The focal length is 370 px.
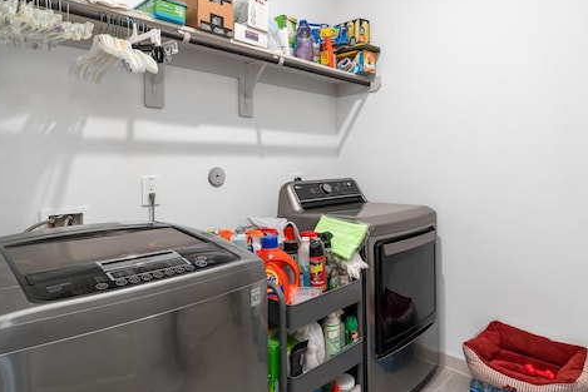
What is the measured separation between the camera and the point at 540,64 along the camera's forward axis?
1.59m

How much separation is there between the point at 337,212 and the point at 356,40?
106cm

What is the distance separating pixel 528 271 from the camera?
5.62ft

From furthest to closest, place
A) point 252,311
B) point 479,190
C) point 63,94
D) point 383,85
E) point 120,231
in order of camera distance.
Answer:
point 383,85 > point 479,190 > point 63,94 > point 120,231 > point 252,311

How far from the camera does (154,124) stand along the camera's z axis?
1627 mm

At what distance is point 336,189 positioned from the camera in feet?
6.67

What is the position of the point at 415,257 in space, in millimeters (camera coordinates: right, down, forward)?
(582, 289, 1755)

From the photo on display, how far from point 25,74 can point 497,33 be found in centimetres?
198

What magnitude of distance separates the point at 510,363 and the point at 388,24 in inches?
74.7

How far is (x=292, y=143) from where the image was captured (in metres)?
2.18

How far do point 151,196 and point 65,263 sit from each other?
73cm

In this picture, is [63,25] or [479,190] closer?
[63,25]

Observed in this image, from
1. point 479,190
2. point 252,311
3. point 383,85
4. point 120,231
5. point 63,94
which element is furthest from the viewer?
point 383,85

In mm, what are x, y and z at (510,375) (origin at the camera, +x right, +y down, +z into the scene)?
(877, 720, 1484)

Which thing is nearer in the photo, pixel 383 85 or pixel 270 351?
pixel 270 351

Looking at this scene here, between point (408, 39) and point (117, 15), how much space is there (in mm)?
1512

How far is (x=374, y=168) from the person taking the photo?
89.4 inches

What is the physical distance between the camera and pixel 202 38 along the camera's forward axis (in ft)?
4.69

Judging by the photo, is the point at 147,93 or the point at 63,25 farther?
the point at 147,93

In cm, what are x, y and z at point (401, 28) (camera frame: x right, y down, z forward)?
(63, -98, 208)

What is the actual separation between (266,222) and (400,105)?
1.08m

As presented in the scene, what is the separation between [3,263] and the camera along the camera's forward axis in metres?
0.89

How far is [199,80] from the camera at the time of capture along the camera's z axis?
176cm
